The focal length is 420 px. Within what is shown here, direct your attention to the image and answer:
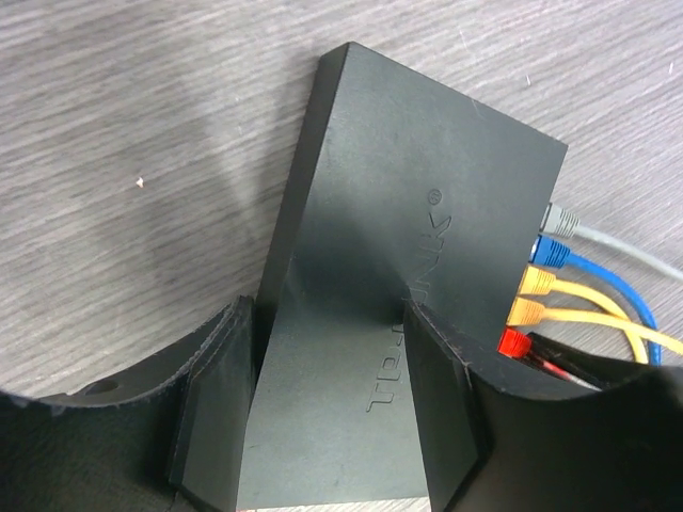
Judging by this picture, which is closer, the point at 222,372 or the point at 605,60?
the point at 222,372

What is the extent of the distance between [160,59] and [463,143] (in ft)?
0.33

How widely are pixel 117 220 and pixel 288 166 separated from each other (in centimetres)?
5.8

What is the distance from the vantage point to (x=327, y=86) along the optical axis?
130 millimetres

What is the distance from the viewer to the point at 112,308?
13.6cm

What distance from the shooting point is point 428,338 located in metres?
0.11

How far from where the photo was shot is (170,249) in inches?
5.44

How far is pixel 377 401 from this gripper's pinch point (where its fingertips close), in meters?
0.04

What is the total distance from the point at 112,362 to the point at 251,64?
0.11 m

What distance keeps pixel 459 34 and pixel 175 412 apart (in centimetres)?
16.1

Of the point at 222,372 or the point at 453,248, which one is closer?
the point at 222,372

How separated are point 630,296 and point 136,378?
25.0 cm

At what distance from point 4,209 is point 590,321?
0.26 m

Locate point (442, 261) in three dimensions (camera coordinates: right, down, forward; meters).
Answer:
(0.036, 0.001, 0.151)

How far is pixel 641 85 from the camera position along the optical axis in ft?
0.67

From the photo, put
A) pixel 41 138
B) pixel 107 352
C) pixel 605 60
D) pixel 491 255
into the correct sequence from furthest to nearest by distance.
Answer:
pixel 605 60 > pixel 491 255 > pixel 107 352 > pixel 41 138

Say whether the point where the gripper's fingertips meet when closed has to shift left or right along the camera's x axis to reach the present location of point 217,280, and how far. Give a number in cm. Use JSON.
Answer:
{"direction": "left", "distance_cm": 4.1}

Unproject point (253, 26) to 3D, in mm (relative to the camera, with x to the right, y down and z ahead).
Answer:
(-28, -73, 131)

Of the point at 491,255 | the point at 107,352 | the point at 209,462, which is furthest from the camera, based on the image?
the point at 491,255

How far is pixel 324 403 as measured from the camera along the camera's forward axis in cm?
14.8

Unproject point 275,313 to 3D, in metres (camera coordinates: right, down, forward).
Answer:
(-0.021, 0.017, 0.133)

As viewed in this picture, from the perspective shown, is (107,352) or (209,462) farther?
(107,352)

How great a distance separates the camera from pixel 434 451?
4.06 inches

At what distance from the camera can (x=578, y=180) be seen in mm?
204

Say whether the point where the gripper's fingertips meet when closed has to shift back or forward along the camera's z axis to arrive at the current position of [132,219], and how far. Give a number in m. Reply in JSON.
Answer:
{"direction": "back", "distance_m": 0.018}

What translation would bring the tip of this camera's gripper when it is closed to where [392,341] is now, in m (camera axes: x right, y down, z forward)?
(0.021, 0.012, 0.002)

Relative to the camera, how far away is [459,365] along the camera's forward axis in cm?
8.7
